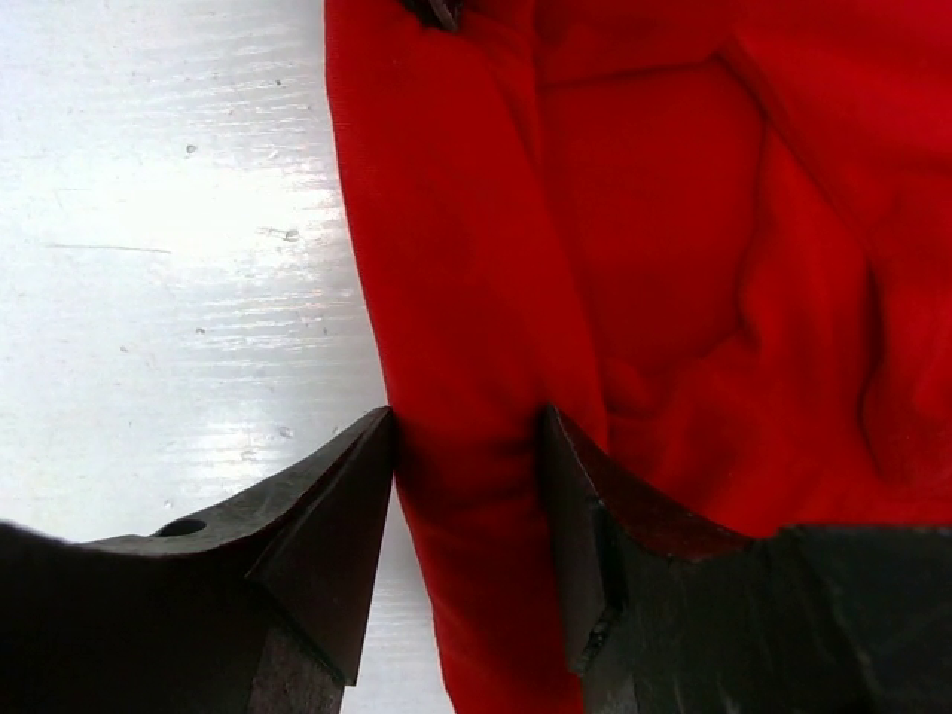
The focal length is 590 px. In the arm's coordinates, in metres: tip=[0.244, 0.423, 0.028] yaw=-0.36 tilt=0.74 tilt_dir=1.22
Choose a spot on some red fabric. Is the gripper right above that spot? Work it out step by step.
Red fabric: at (652, 216)
Going straight down, the gripper lands at: (467, 426)
Gap right in the picture ~ 0.048 m
Gap up in the picture ~ 0.053 m
Picture right, in the arm's axes = (cos(yaw), sin(yaw)) = (cos(-0.36), sin(-0.36)) = (0.936, -0.352)
Picture up, in the arm's axes = (-sin(yaw), cos(yaw)) = (0.352, 0.936)
Move = gap right * picture right + gap up * picture up = 0.048 * (0.936, -0.352) + 0.053 * (0.352, 0.936) = (0.064, 0.033) m
Goal = tip + move = (0.244, 0.423) + (0.064, 0.033) = (0.308, 0.456) m
Distance to move = sqrt(0.064**2 + 0.033**2) = 0.072 m
Lined up (within 0.02 m)? 0.072 >= 0.02, so no
